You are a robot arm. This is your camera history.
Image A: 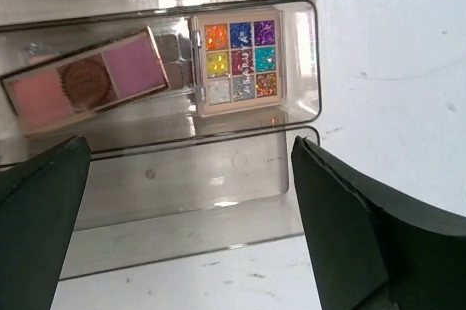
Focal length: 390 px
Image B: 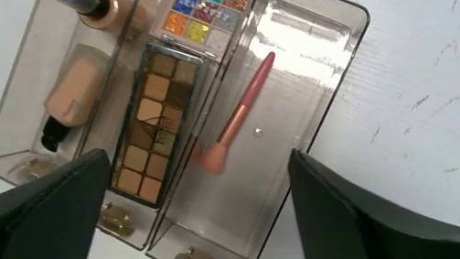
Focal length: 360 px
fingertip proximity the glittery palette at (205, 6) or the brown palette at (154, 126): the brown palette
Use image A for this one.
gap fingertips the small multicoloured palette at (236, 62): 6 in
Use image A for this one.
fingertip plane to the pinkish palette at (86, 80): 4 in
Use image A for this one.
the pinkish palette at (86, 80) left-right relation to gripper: left
